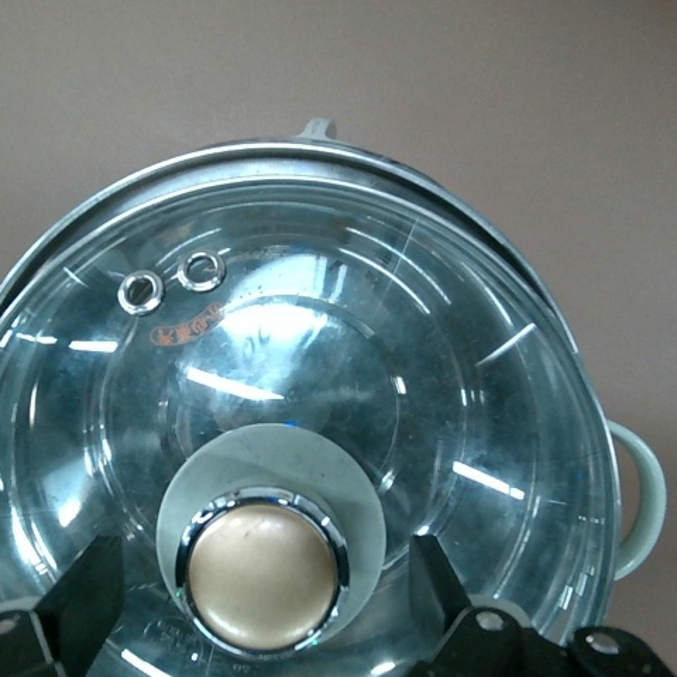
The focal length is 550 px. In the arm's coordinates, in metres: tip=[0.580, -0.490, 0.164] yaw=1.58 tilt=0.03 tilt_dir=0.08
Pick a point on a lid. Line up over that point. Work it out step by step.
Lid: at (265, 285)
Spot straight below the gripper: (266, 551)
Error right in the picture ≈ 0.000 m
Error up in the picture ≈ 0.080 m
Picture right, in the arm's axes = (cos(yaw), sin(yaw)) = (cos(1.58), sin(1.58)) = (-0.009, 1.000)
Picture up, in the arm's axes = (-sin(yaw), cos(yaw)) = (-1.000, -0.009)
Move = error right × picture right + error up × picture up = 0.000 × (-0.009, 1.000) + 0.080 × (-1.000, -0.009) = (-0.080, -0.001) m
Target = tip + move = (0.580, -0.490) + (-0.080, -0.001) = (0.500, -0.491) m
Distance to move = √((-0.080)² + (-0.001)²) = 0.080 m
Already lined up (within 0.02 m)? 0.080 ≥ 0.02, so no
